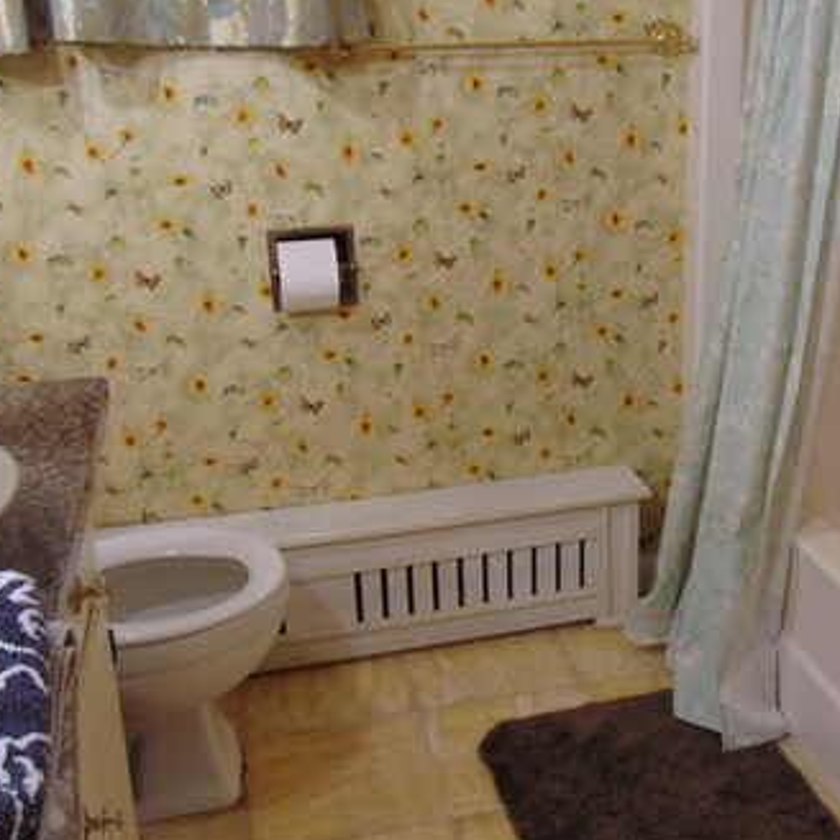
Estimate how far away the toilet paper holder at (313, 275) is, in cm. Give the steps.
Edge pixels: (269, 270), (358, 270)
Physical span ≈ 17.9 cm
Span in pixels = 358 - 269 = 89 px
Focal length ≈ 1160 px
Distance = focal length · physical span / span in pixels = 1160 · 17.9 / 89 = 233.3 cm
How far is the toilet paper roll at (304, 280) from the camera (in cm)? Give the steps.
Edge pixels: (307, 239), (307, 312)
Physical span ≈ 14.3 cm
Span in pixels = 312 - 239 = 73 px
Distance = focal length · physical span / span in pixels = 1160 · 14.3 / 73 = 227.2 cm
